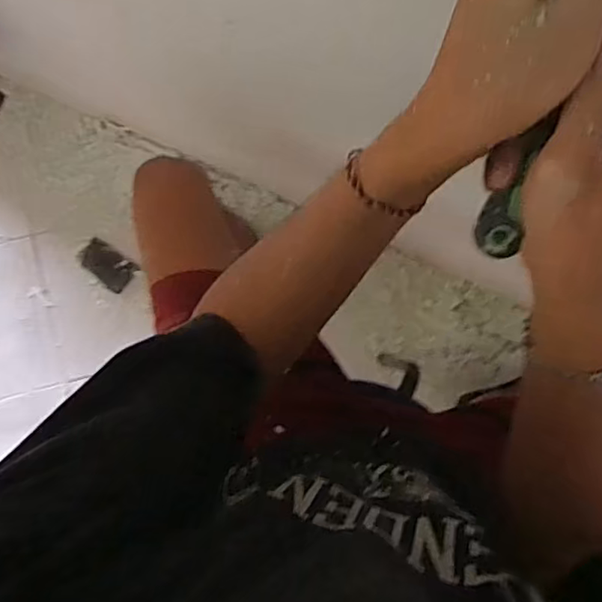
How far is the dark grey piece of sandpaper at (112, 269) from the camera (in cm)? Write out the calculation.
Endpoints: (84, 247), (129, 283)
Real size ~ 11.2 cm
Size in pixels = sqrt((129 - 84)**2 + (283 - 247)**2) = 58 px
Focal length ~ 600 px
Distance = focal length * real size / size in pixels = 600 * 11.2 / 58 = 115.9 cm
